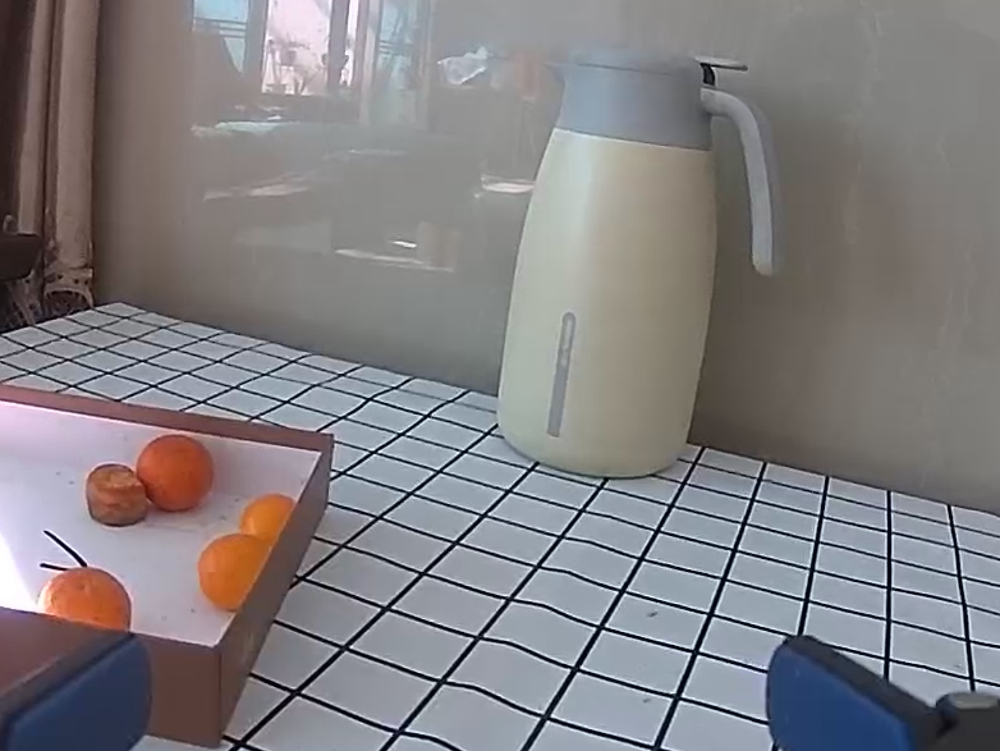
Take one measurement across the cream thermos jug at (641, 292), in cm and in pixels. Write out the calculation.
Real size ≈ 26.3 cm
Opposite edges: (614, 474), (677, 58)
Size in the image = √((677 - 614)² + (474 - 58)²) = 421 px
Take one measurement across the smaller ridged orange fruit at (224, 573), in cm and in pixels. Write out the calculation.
Real size ≈ 3.5 cm
Opposite edges: (209, 601), (246, 534)
Size in the image = √((246 - 209)² + (601 - 534)²) = 77 px
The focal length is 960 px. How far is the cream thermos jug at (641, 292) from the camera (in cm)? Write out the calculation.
Distance = focal length · real size / size in the image = 960 · 26.3 / 421 = 60.0 cm
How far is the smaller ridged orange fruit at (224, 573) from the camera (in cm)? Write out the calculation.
Distance = focal length · real size / size in the image = 960 · 3.5 / 77 = 43.6 cm
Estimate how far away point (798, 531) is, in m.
0.562
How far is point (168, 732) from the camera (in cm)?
33.0
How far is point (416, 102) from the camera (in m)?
0.741
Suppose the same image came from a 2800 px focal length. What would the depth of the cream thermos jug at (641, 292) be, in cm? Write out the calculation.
Distance = focal length · real size / size in the image = 2800 · 26.3 / 421 = 174.9 cm
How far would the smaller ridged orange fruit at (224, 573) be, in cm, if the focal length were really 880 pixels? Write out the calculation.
Distance = focal length · real size / size in the image = 880 · 3.5 / 77 = 40.0 cm
